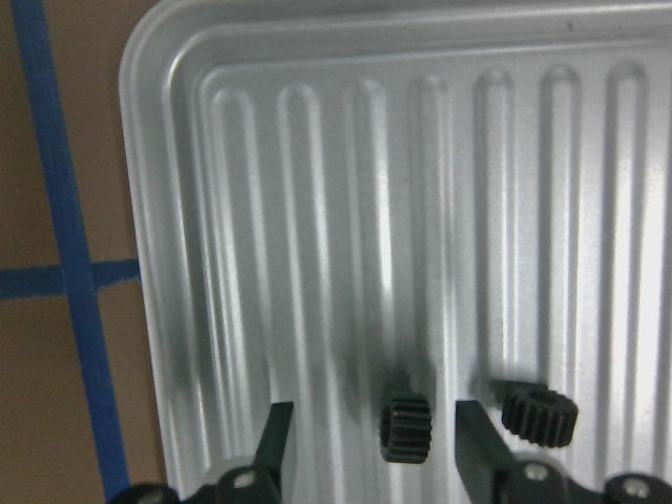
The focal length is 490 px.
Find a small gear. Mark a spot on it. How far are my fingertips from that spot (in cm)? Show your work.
Where the fingertips would meet: at (374, 427), depth ≈ 16.0 cm
Small gear: at (406, 415), depth ≈ 15.1 cm
Ahead = object depth − fingertip depth = 15.1 − 16.0 = -0.9 cm
Right of the fingertips ≈ 1.0 cm
Down from the fingertips ≈ -0.7 cm
Distance = √(ahead² + right² + down²) = √((-0.9)² + 1.0² + (-0.7)²) = 1.5 cm
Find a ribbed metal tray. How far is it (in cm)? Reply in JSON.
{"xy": [385, 194], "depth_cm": 15.4}
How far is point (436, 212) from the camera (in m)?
0.155
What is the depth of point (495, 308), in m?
0.159
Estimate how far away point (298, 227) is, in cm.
15.6
